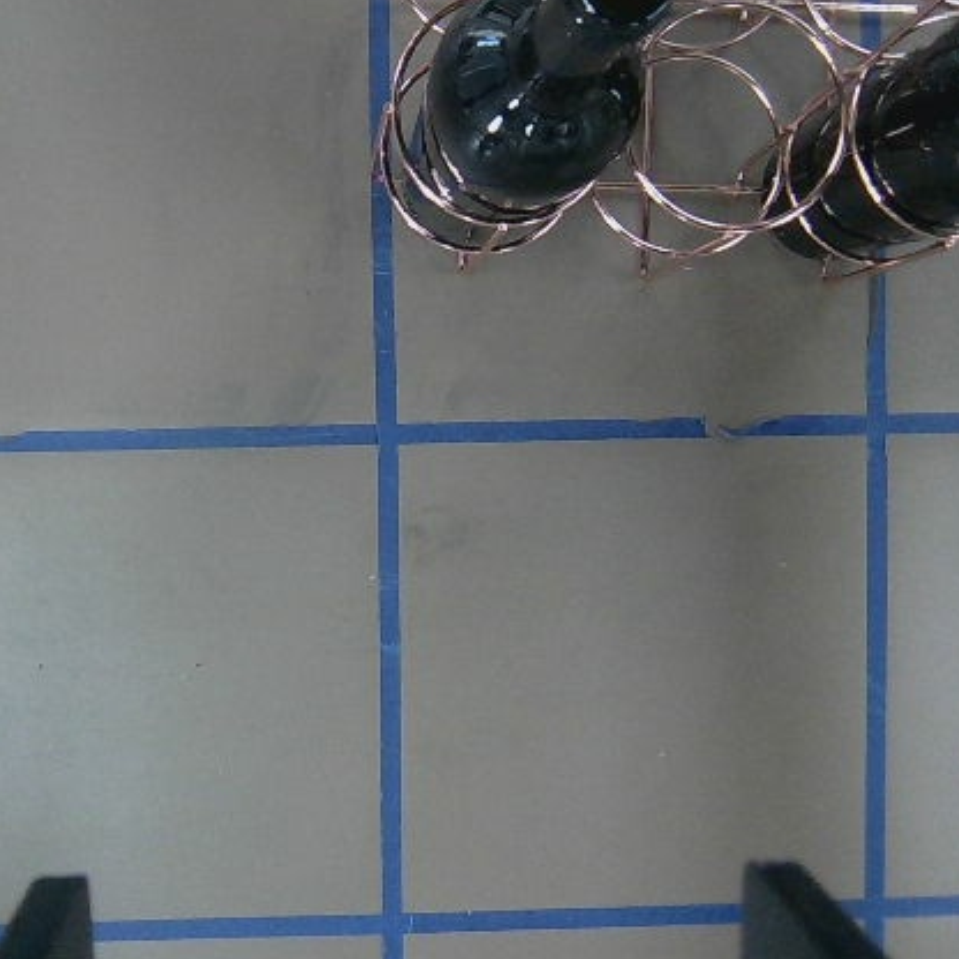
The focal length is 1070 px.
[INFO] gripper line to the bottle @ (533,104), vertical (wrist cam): 16.3 cm up
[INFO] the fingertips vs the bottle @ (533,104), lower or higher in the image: lower
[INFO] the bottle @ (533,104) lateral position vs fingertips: 5.0 cm to the right
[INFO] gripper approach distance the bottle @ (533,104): 18.3 cm
